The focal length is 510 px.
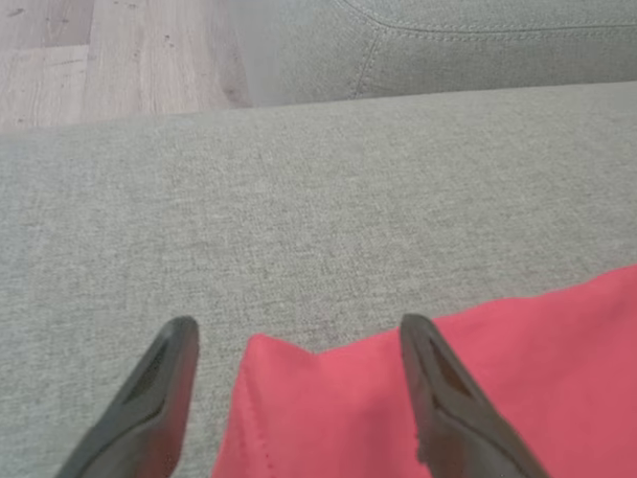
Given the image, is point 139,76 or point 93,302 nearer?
point 93,302

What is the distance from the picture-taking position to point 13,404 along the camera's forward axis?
127 millimetres

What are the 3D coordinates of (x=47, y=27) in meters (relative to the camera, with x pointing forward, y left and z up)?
(0.964, 0.505, 0.394)

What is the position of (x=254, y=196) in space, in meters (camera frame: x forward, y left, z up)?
(0.191, 0.024, 0.016)

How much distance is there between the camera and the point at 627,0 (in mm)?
409

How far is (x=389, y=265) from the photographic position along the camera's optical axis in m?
0.17

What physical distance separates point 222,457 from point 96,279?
0.240 ft

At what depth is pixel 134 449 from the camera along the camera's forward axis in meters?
0.07

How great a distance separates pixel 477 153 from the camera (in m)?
0.22

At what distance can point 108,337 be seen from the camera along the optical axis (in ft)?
0.47

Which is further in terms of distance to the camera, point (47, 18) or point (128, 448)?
point (47, 18)

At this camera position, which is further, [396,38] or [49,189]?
[396,38]

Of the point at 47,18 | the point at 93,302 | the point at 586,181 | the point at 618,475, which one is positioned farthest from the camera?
the point at 47,18

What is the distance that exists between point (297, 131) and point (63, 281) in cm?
11.9

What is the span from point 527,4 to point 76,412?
40.1 centimetres

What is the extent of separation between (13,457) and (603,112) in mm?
283

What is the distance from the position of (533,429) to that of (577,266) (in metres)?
0.07

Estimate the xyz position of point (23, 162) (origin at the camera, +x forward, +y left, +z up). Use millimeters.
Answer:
(205, 119, 31)

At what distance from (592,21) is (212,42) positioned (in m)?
0.73

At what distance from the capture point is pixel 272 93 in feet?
1.66

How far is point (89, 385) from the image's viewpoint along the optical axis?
13.2 cm

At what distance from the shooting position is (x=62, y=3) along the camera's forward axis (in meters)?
1.03

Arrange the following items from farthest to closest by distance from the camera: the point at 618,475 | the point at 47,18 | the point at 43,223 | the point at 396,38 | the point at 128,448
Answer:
the point at 47,18, the point at 396,38, the point at 43,223, the point at 618,475, the point at 128,448
